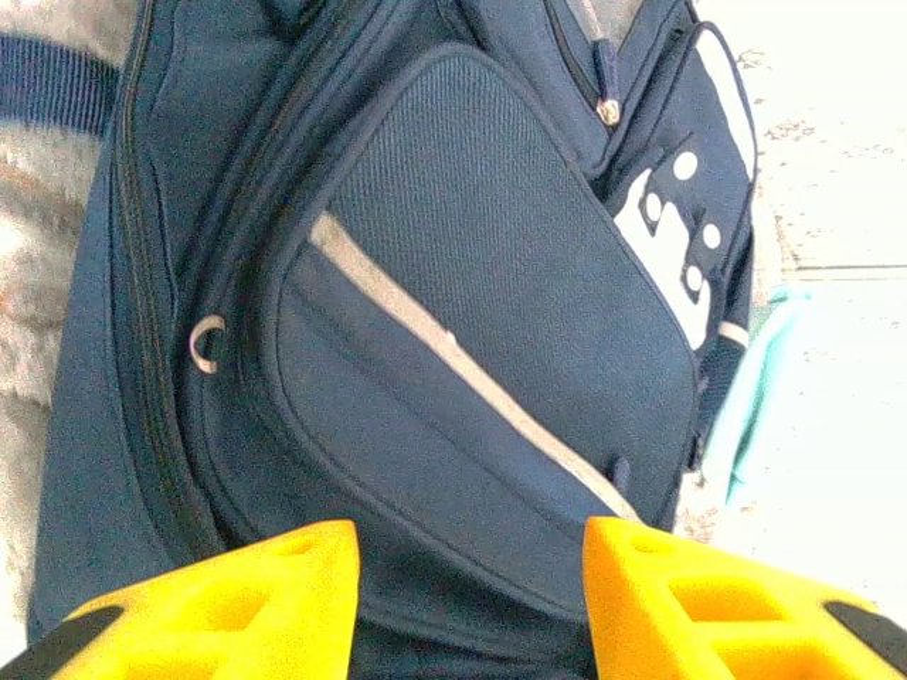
Operator: If the image were flipped so that left becomes right, which side of the dark zipper teeth located at (587, 91) would the strap located at (77, 81) be on, left or right?
Robot: right
Operator: An arm moving in from the image's right side grabs the first object it reaches horizontally. Which is it, the strap located at (77, 81) or the dark zipper teeth located at (587, 91)?
Robot: the dark zipper teeth
